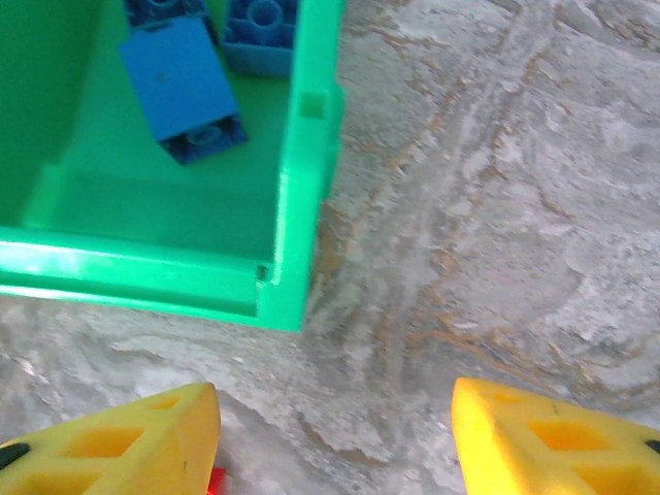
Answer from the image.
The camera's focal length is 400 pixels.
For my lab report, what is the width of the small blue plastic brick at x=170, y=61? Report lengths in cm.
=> That'd be about 3.1 centimeters.
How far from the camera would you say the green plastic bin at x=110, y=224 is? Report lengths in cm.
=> It's roughly 16.6 centimeters from the lens.
